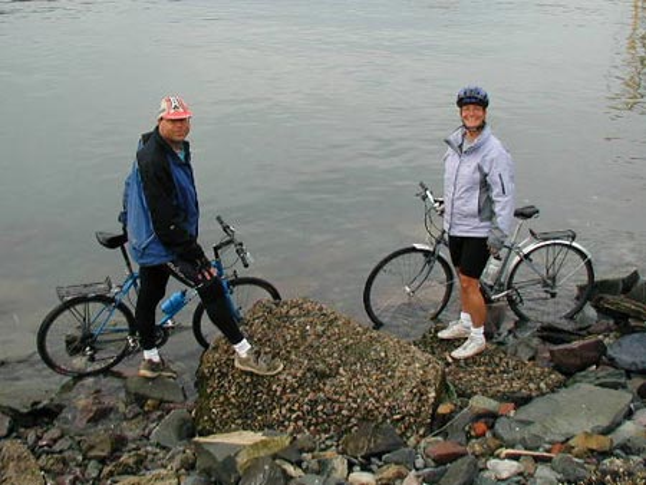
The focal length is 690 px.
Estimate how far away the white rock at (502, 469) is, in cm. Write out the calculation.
Endpoints: (486, 469), (523, 469)
True size ≈ 29.6 cm
Apparent size = 523 − 486 = 37 px
Depth = focal length × true size / apparent size = 690 × 29.6 / 37 = 552.0 cm
